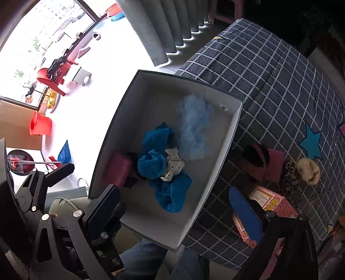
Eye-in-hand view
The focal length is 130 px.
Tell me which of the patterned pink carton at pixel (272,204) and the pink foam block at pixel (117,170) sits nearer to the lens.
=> The patterned pink carton is in front.
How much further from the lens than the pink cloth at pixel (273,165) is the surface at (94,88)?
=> Roughly 83.8 cm.
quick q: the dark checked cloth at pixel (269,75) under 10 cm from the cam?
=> no
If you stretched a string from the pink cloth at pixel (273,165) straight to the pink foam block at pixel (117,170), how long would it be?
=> Straight line: 32.2 cm.
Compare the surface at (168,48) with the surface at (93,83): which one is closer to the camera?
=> The nearer one is the surface at (168,48).
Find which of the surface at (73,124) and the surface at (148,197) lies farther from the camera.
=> The surface at (73,124) sits farther back.
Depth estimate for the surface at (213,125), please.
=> The surface at (213,125) sits about 27.7 cm away.
